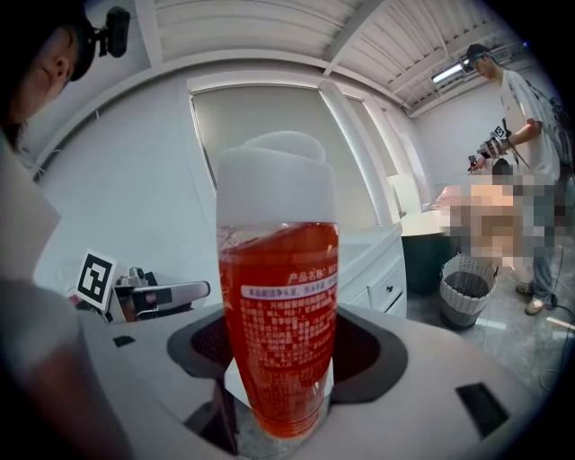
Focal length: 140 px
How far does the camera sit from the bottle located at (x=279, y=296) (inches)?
2.2 inches
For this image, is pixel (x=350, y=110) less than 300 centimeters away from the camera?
Yes
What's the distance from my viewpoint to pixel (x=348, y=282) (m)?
0.431 meters
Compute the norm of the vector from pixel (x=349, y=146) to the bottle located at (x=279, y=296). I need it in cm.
182.5 centimeters
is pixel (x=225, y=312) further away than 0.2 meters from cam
No
